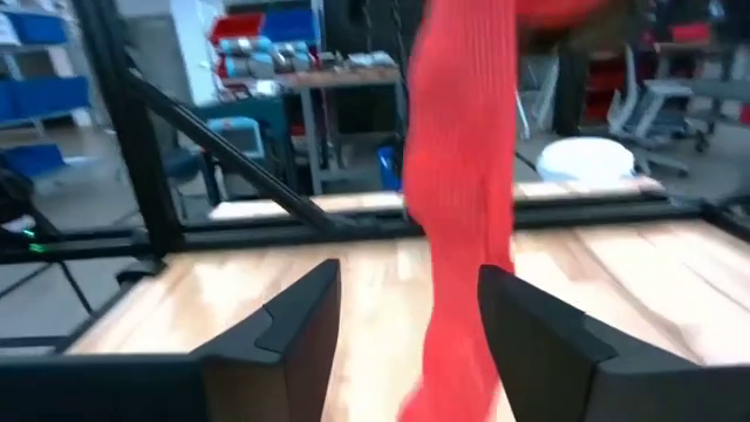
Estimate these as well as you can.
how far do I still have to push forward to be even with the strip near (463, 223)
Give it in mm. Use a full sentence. In the gripper's forward direction, the gap from the tips to the strip near (463, 223) measures 27 mm.
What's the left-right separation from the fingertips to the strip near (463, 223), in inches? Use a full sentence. The left/right displacement of the strip near (463, 223) relative to the tool tip is 0.8 in to the right.
